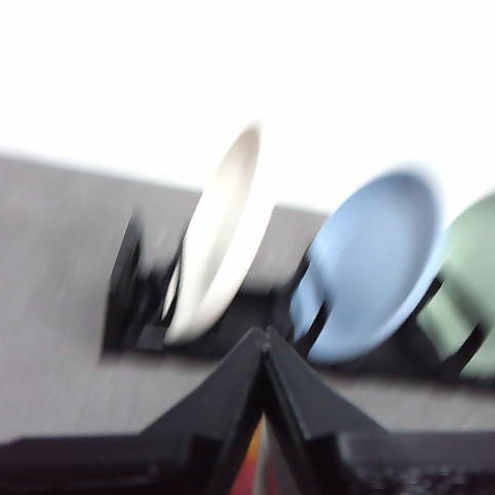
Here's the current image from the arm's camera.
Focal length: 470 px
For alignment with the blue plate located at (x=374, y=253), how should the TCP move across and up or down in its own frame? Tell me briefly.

It's 0.113 metres right and 0.100 metres down.

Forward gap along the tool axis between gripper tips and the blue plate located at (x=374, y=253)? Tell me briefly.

0.337 metres forward.

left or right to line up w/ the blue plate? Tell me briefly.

Right, as far as I can tell.

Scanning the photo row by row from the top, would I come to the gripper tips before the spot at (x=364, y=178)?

No.

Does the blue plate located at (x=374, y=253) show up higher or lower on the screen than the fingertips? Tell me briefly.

The blue plate located at (x=374, y=253) is higher in the photo.

